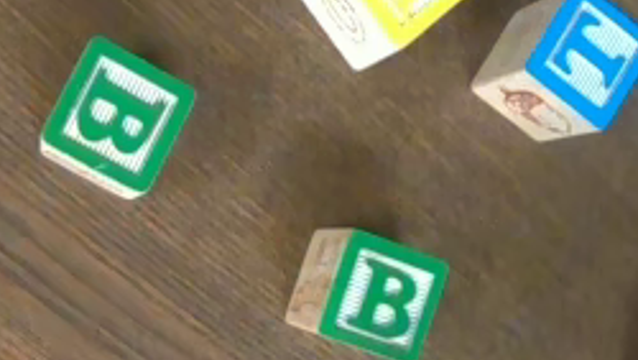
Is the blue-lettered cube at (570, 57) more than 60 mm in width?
nope
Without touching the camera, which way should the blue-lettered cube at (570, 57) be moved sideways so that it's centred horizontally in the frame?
left
